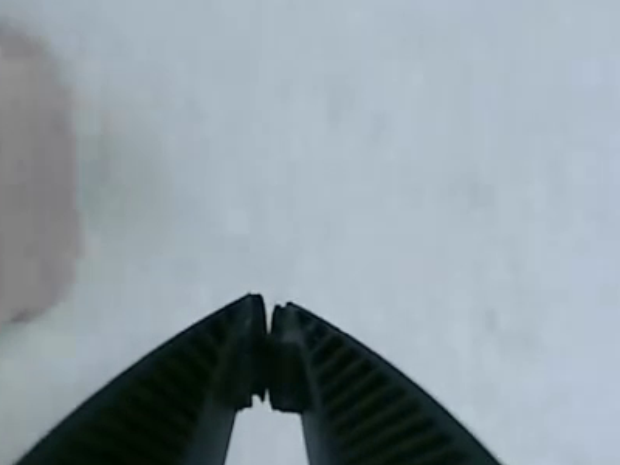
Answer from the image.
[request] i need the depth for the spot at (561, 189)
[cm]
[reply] Roughly 18.2 centimetres.
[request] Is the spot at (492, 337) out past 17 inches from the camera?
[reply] No.
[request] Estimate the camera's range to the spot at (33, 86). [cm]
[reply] Roughly 16.7 centimetres.
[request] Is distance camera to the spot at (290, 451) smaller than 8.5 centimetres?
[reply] No.
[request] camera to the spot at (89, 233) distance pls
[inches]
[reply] Roughly 7.2 inches.
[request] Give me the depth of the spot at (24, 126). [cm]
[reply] Roughly 15.9 centimetres.
